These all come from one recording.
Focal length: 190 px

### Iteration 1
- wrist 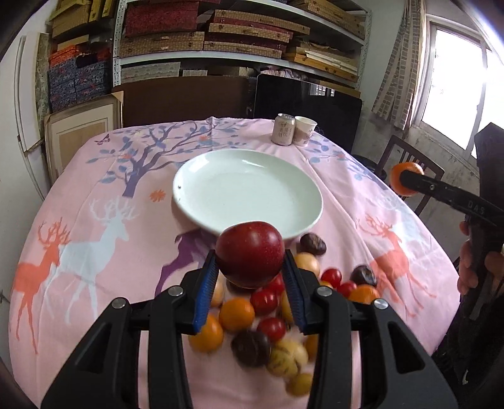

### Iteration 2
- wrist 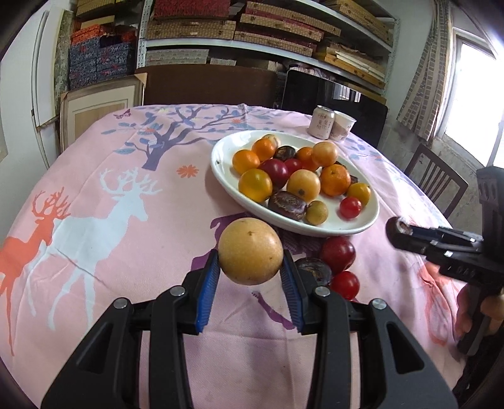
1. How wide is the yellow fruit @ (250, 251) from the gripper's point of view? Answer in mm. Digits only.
36
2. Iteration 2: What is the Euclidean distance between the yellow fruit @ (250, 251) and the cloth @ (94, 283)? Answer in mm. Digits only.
146
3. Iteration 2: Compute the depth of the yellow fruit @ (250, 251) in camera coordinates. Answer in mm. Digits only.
100
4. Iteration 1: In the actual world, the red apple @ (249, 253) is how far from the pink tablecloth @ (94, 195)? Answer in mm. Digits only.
356
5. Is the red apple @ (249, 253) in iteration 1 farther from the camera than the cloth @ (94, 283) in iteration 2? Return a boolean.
False
